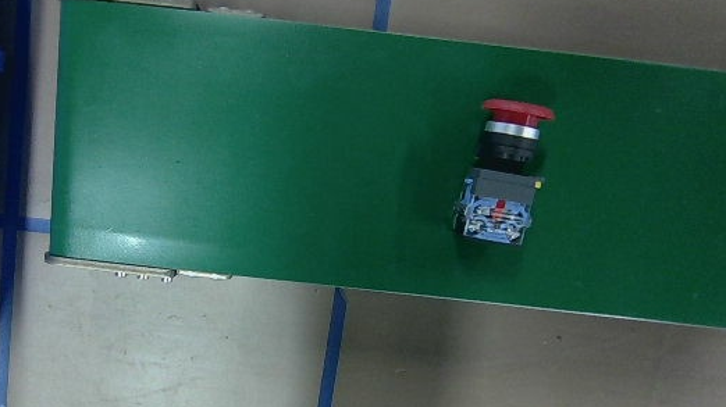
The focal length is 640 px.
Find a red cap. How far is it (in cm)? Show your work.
Position in the image: (508, 111)
Edges: (482, 107), (554, 119)
Size in the image = √((554 − 482)² + (119 − 107)²) = 73 px
Actual size ≈ 4.0 cm
Distance = focal length × actual size ÷ size in the image = 640 × 4.0 ÷ 73 = 35.1 cm
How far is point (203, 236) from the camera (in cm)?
38.7
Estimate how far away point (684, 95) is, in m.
0.374
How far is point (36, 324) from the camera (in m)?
0.469
